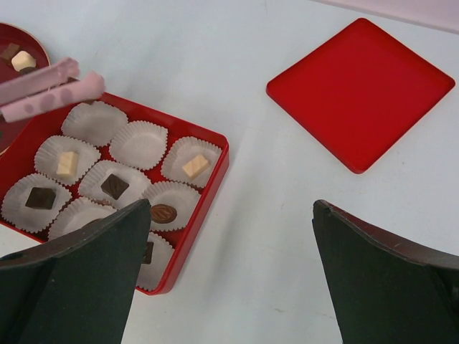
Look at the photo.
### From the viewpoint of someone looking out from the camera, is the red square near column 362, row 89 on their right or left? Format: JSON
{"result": "right"}

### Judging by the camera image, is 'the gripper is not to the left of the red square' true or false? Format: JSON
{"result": "false"}

